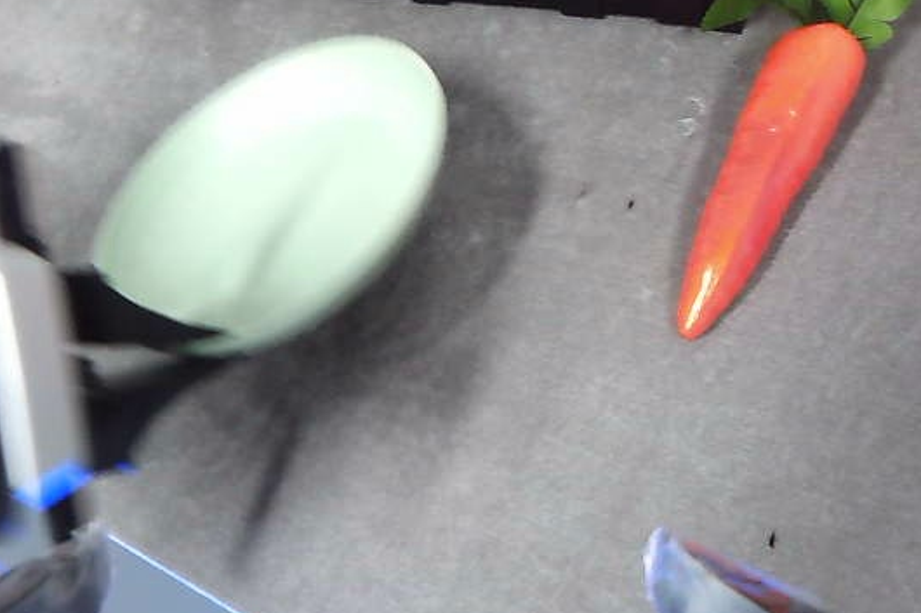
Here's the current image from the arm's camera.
**Okay so which is closer to the fingers, the carrot at <763, 169> or the plate at <277, 186>? Reply in plain English.**
It's the carrot.

